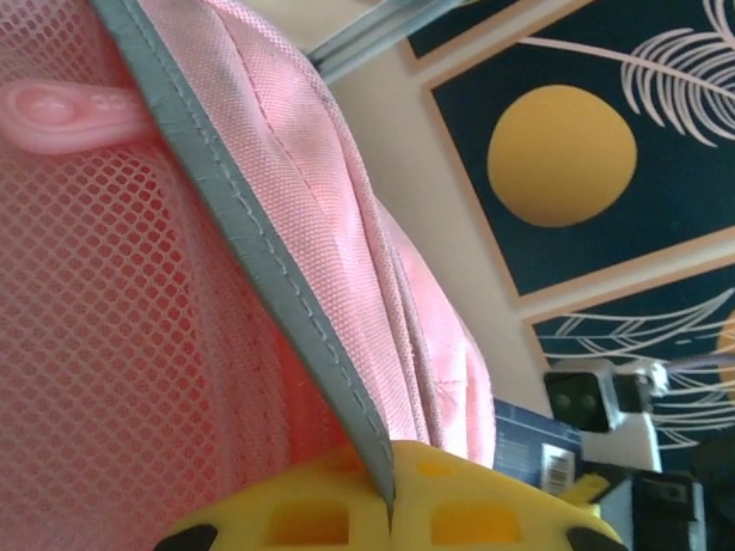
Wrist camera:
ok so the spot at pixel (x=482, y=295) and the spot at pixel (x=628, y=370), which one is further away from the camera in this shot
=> The spot at pixel (x=482, y=295).
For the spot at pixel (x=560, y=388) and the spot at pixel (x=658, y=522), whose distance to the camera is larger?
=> The spot at pixel (x=560, y=388).
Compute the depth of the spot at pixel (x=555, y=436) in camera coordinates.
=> 32.2 cm.
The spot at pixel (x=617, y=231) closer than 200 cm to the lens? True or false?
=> True.
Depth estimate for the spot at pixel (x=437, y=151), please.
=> 76.1 cm.
